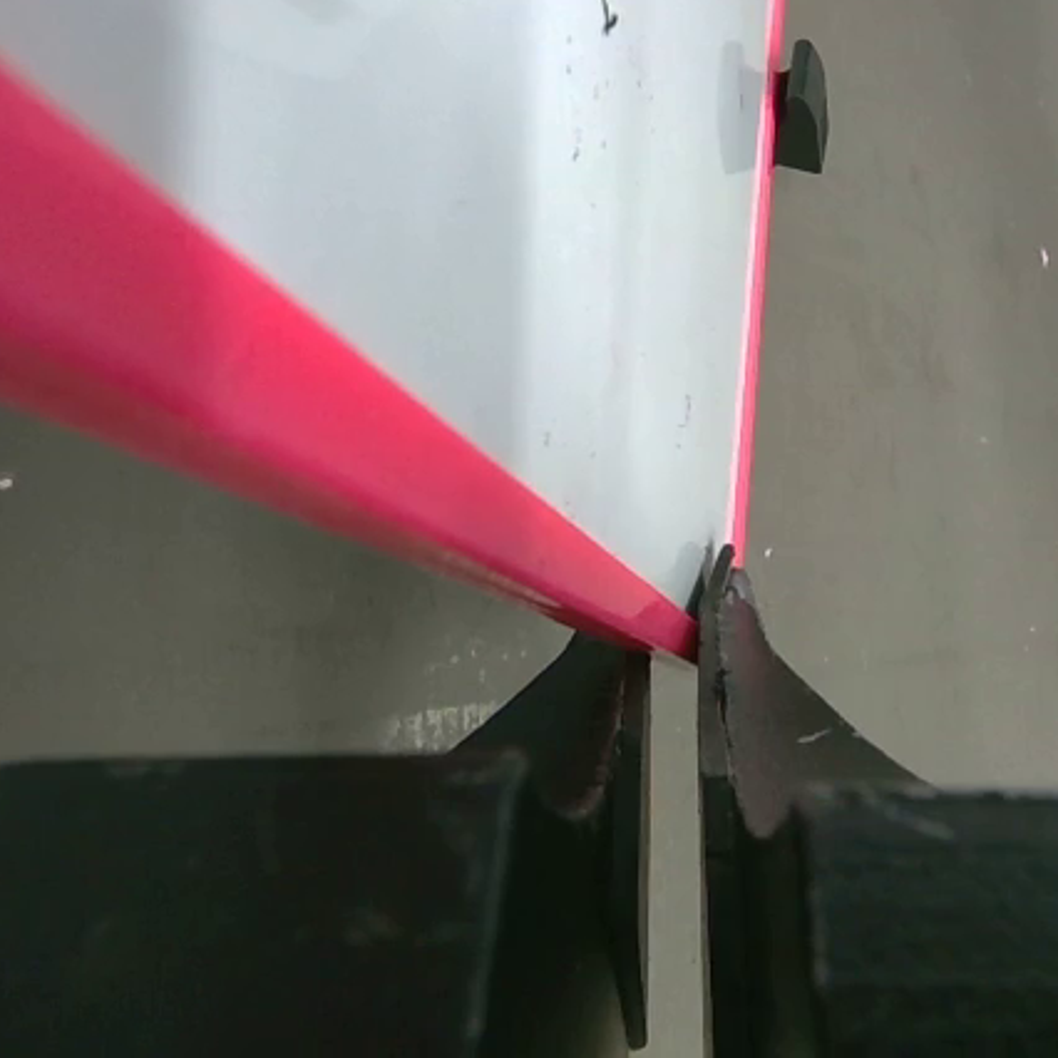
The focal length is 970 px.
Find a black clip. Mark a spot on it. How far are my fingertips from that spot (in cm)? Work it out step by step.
Where the fingertips would meet: at (674, 588), depth ≈ 14.9 cm
Black clip: at (798, 108), depth ≈ 22.7 cm
Ahead = object depth - fingertip depth = 22.7 - 14.9 = 7.8 cm
Right of the fingertips ≈ 3.0 cm
Down from the fingertips ≈ -10.3 cm
Distance = sqrt(ahead^2 + right^2 + down^2) = sqrt(7.8^2 + 3.0^2 + (-10.3)^2) = 13.3 cm
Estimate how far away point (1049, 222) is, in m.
0.31
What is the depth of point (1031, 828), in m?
0.03
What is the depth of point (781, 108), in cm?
23.2
